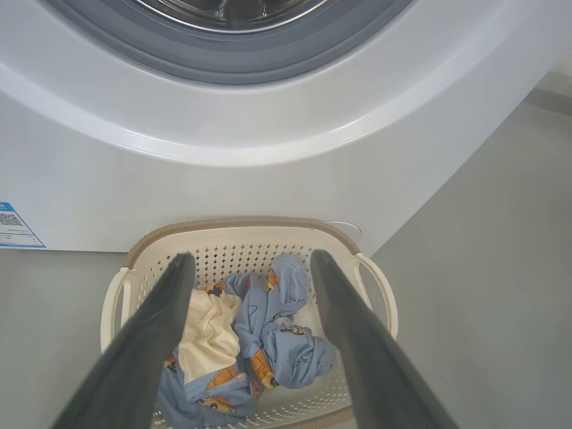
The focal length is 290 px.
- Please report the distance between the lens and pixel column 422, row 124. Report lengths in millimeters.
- The depth is 291 millimeters.
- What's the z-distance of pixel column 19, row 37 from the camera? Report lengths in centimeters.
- Close to 18.2 centimeters.
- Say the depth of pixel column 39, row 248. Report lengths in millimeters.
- 380 millimeters or so.
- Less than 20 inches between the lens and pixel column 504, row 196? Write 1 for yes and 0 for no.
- 0
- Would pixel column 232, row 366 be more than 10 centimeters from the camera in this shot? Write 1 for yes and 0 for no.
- 1
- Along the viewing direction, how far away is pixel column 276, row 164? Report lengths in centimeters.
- The camera is 31.4 centimeters from pixel column 276, row 164.
